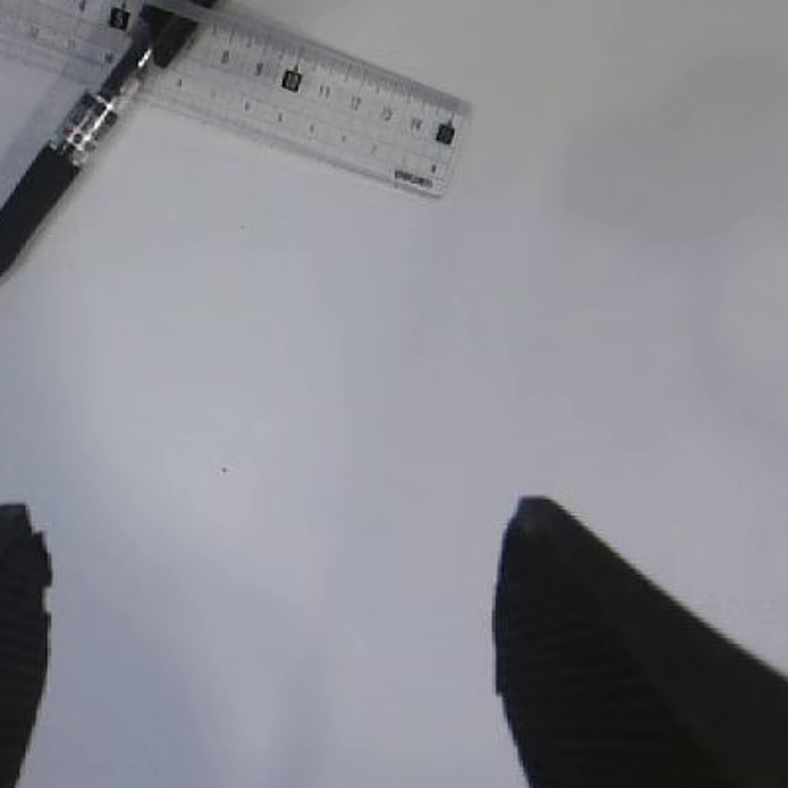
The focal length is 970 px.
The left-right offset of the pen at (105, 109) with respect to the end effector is 4.1 centimeters to the left.
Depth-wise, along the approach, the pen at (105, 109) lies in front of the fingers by 16.7 centimeters.
